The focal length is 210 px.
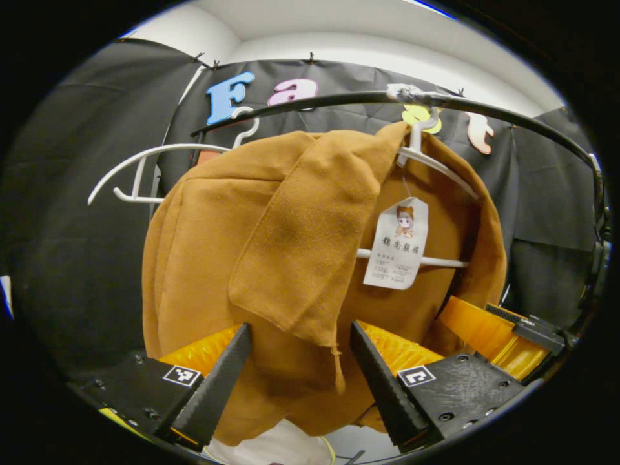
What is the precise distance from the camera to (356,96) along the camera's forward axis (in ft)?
0.504

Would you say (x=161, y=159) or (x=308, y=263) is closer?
(x=308, y=263)

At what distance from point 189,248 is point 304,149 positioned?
0.291 feet

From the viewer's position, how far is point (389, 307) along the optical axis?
147 mm

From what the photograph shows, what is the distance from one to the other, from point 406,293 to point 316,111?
75.3 centimetres

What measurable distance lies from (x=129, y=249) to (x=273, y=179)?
83.8cm

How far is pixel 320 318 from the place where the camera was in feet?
0.317

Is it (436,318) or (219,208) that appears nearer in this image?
(219,208)

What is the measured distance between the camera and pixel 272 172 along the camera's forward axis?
0.357 ft

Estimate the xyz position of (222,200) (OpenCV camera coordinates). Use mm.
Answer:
(-47, -20, 103)

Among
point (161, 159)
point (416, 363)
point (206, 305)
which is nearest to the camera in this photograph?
point (416, 363)

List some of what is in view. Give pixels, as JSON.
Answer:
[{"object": "black metal rail", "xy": [498, 115]}, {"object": "white plastic hanger", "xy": [440, 170]}]

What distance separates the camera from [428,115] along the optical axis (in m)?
0.591

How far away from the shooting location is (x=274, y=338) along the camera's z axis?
0.379 feet

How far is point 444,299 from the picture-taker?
15.5 cm

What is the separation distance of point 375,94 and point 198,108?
0.896 m

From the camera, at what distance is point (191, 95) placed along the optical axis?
0.640 m

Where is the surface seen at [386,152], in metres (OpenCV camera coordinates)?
(0.043, -0.051, 0.103)
